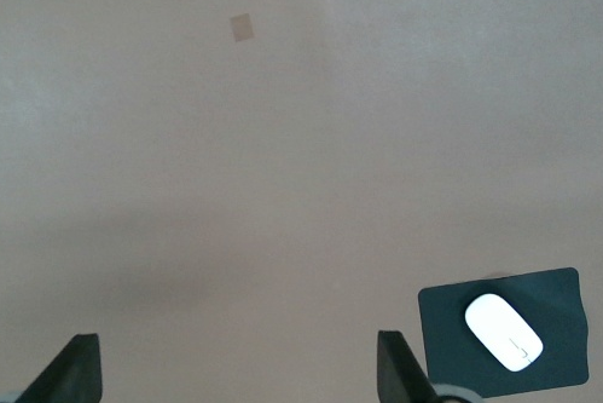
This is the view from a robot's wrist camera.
Query: Tell me the width of the mouse in the real world.
Result: 5.7 cm
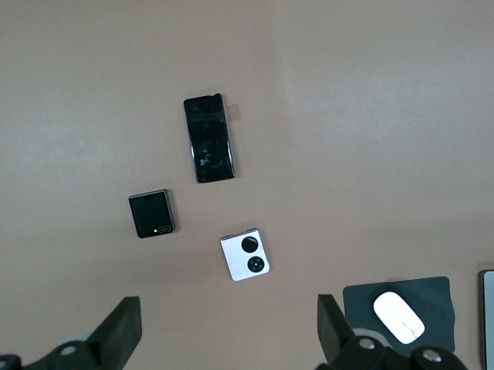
Query: Tell me the width of the long black glossy phone seen at x=204, y=111 in the real world.
Result: 7.1 cm
